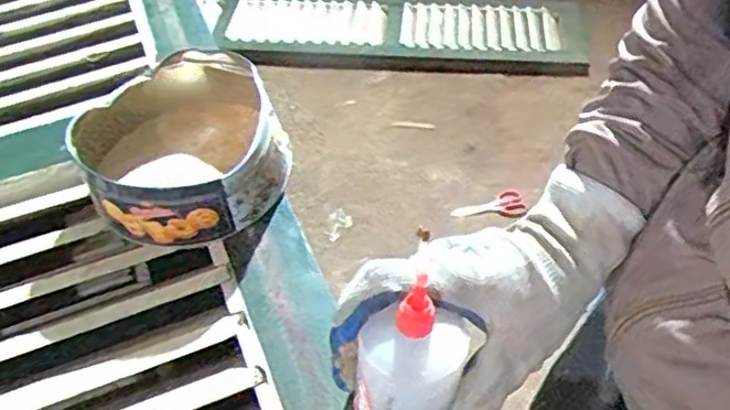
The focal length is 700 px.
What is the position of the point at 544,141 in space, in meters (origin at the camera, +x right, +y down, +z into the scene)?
(0.475, -0.168, 1.856)

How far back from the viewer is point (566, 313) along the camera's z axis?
35.4 cm

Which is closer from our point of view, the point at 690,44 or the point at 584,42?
the point at 690,44

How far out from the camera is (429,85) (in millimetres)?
1956

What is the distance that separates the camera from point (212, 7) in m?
2.127

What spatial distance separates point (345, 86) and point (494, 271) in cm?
158.1

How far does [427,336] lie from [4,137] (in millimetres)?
436

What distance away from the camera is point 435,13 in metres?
2.126

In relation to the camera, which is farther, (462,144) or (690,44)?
(462,144)

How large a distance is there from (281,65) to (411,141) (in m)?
0.405

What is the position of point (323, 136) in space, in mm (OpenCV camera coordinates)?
(-103, -172, 1763)

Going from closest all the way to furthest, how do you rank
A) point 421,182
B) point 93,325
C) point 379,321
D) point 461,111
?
point 379,321 → point 93,325 → point 421,182 → point 461,111

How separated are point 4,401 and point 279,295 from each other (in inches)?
6.95

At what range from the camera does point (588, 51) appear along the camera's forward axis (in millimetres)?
2043

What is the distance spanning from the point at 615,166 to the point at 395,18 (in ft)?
6.045

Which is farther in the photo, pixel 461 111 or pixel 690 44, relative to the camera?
pixel 461 111

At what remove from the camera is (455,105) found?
193.2cm

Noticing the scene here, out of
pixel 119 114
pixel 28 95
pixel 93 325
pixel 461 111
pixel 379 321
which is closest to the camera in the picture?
pixel 379 321

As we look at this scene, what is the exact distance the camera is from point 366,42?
2024 mm

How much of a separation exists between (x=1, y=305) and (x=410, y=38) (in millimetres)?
1694

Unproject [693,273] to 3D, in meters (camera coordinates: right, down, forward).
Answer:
(0.156, 0.033, 0.330)

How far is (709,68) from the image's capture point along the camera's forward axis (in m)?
0.352

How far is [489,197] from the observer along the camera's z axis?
170.9cm
